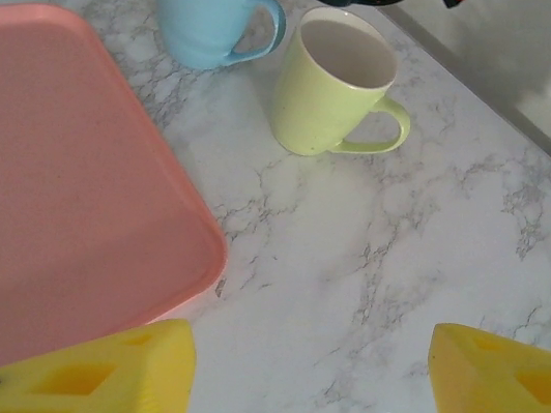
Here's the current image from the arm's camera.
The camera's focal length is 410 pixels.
### With respect to the gripper's fingertips, which is closer: the light blue mug at (205, 6) or the handle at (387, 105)?
the handle

### which way should the pink tray at (99, 238) move sideways to be horizontally centered in the image? one word please.
right

### If someone slid the pink tray at (99, 238) over to the pale yellow-green mug at (325, 105), would it travel up or down in the frame?
up

### Is 55cm forward too far, in the sense that the gripper's fingertips would go past the pale yellow-green mug at (325, 105)? True or false?
true

### Going by the photo, to move the pale yellow-green mug at (325, 105) to where the light blue mug at (205, 6) is, would you go right or left?
left

